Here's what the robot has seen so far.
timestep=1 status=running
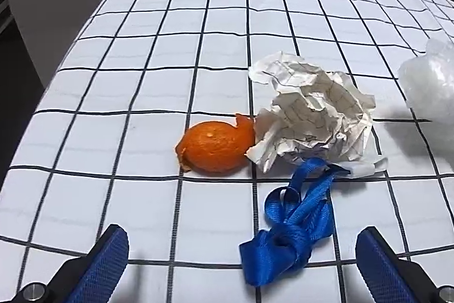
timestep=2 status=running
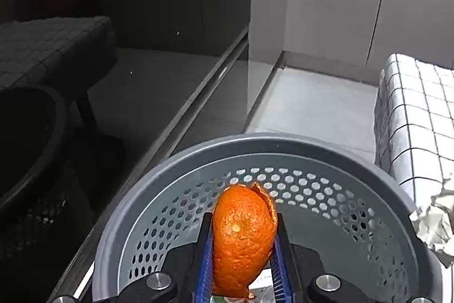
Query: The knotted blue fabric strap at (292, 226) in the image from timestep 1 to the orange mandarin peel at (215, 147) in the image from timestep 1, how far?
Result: I'd say 5.4 cm.
